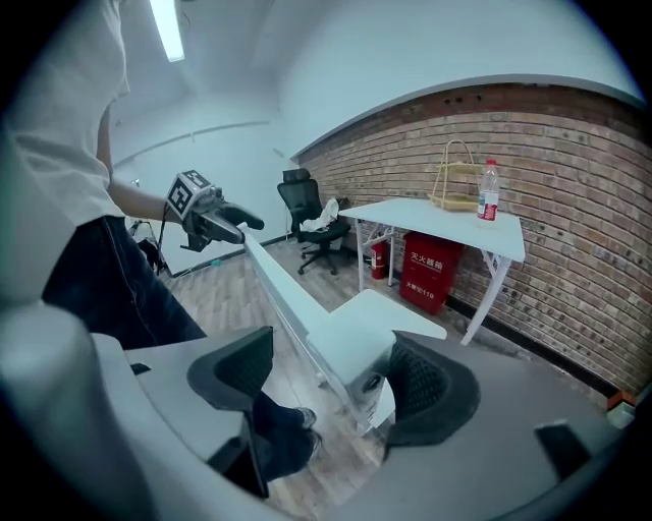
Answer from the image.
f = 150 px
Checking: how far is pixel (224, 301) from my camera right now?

142 centimeters, roughly.

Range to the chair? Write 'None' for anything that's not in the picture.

It's 169 centimeters away.

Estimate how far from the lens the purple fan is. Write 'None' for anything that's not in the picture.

None

